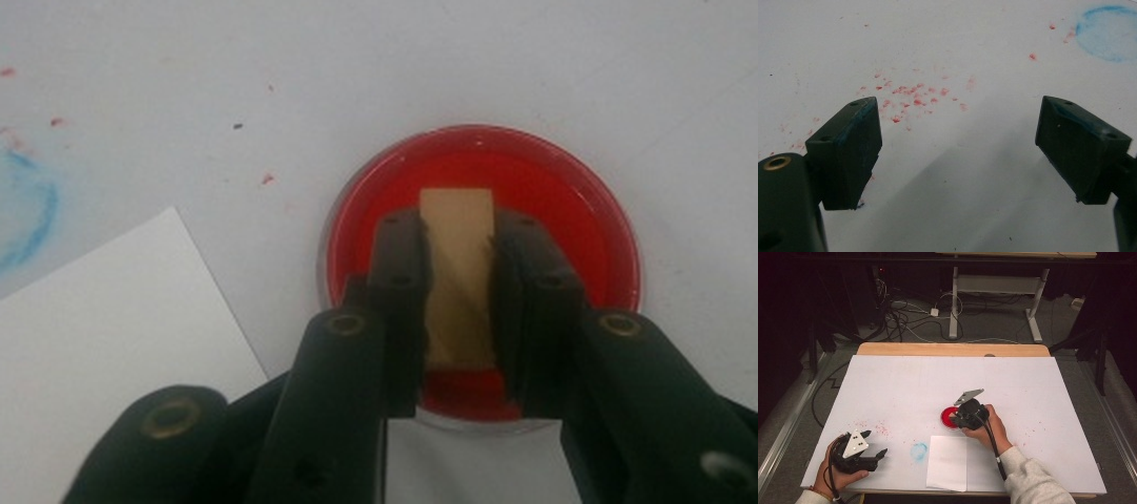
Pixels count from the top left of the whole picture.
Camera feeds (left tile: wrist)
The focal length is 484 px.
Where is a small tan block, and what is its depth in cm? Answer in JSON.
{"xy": [459, 265], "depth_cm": 9.9}
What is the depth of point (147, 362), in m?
0.122
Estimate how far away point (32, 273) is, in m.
0.131
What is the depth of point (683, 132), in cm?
14.9
